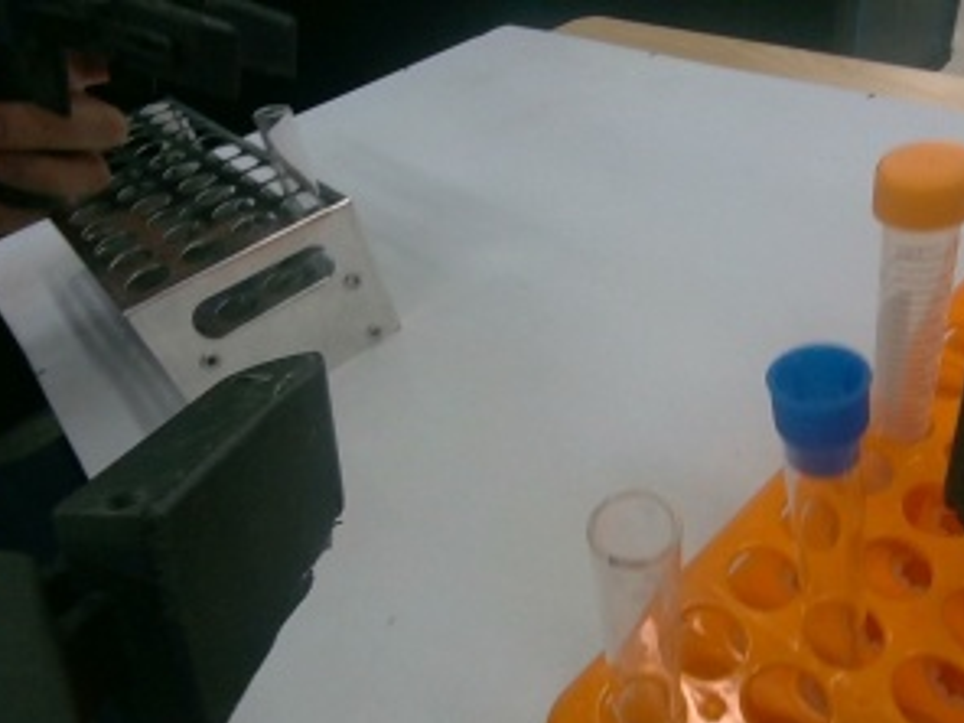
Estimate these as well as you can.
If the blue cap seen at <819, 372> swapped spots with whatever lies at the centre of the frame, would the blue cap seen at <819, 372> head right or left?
Left
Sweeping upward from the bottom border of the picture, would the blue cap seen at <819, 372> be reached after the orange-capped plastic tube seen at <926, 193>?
No
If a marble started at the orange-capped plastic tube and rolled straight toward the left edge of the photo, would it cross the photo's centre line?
Yes
